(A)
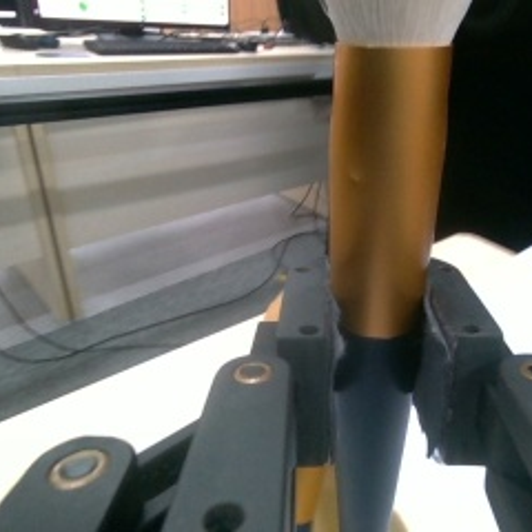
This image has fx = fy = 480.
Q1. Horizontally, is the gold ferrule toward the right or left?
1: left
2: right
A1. 2

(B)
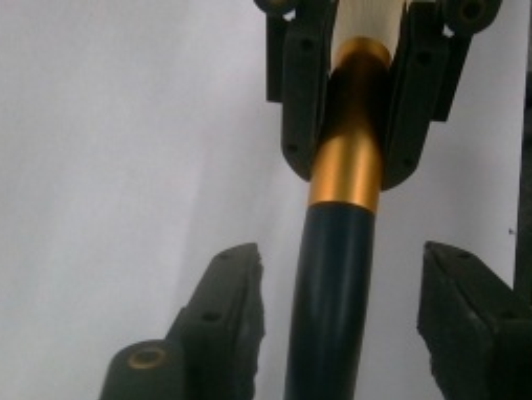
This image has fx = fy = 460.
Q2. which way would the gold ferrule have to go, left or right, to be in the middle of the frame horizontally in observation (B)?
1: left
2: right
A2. 1

